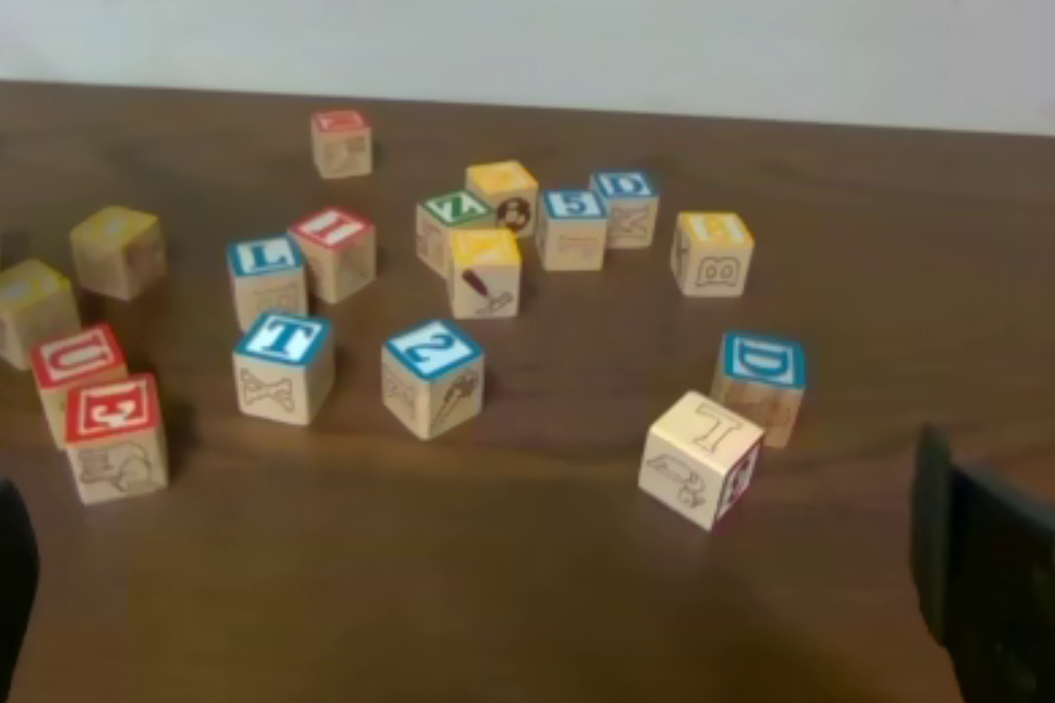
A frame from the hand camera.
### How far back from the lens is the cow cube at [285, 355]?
33.0 cm

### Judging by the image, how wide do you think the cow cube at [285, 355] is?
3.8 cm

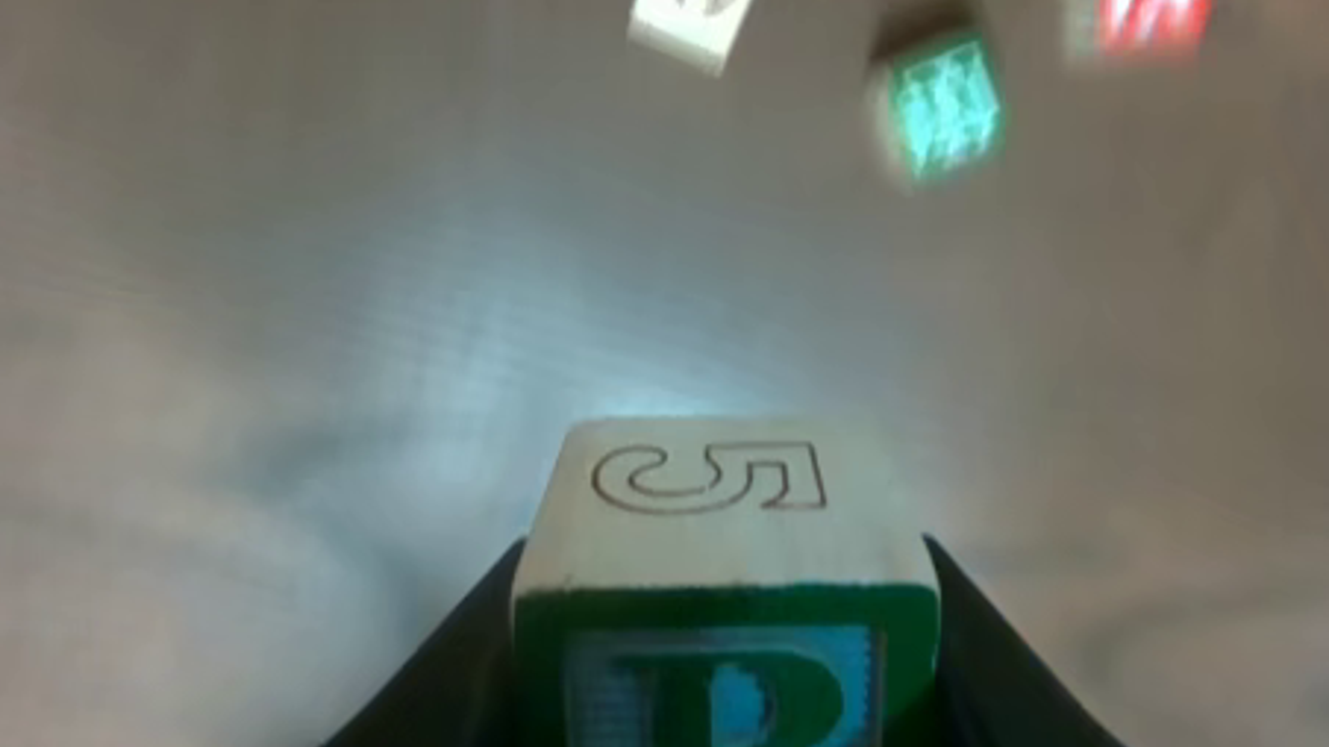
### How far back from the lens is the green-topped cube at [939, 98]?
27.4 cm

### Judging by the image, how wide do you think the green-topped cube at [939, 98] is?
3.4 cm

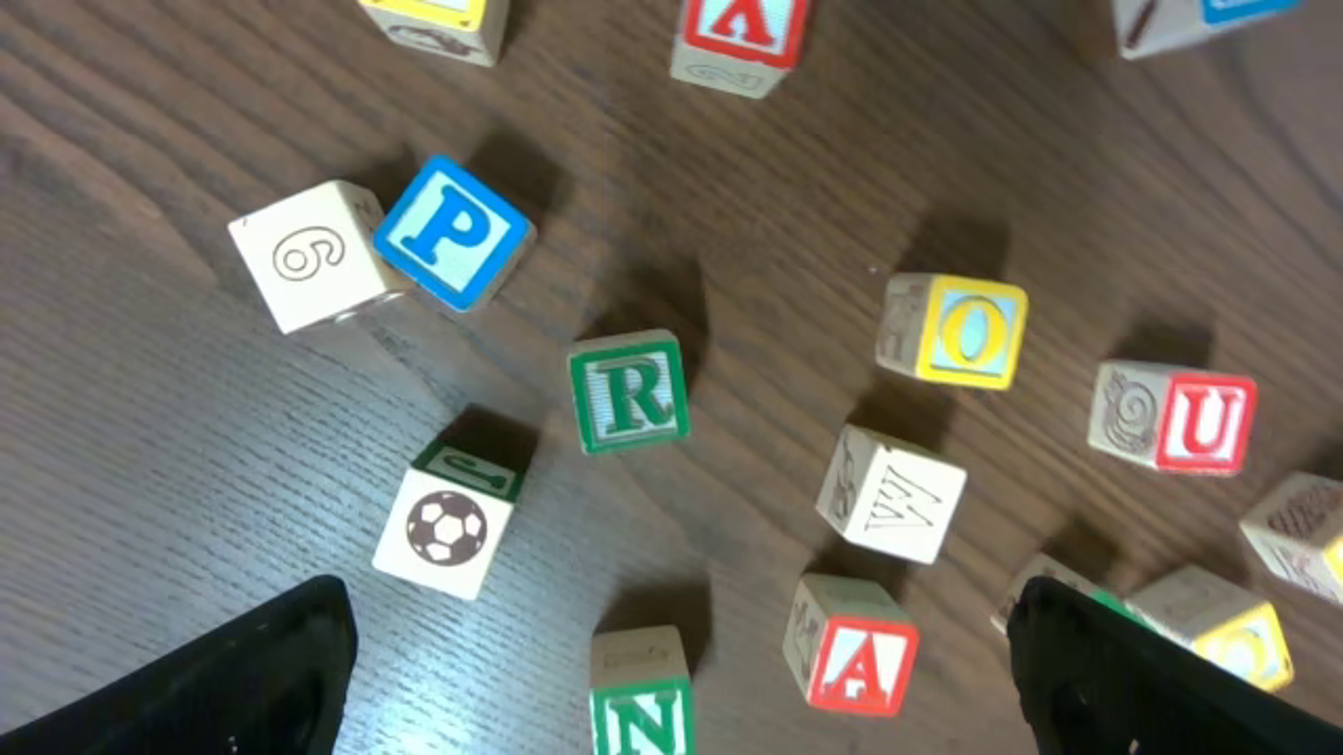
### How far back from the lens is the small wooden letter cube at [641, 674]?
20.1 cm

